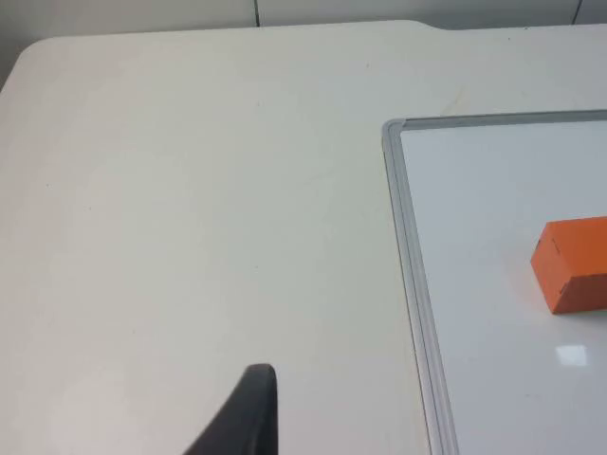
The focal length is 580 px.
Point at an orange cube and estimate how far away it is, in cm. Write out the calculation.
Pixel: (570, 256)
Edges: (569, 220), (569, 312)
Apparent size = 312 - 220 = 92 px
Physical size ≈ 7.0 cm
Depth = focal length · physical size / apparent size = 580 · 7.0 / 92 = 44.1 cm
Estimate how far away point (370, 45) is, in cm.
71.0
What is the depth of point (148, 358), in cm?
44.0
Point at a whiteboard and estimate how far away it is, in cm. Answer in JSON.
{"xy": [513, 373], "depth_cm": 42.0}
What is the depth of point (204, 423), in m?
0.407
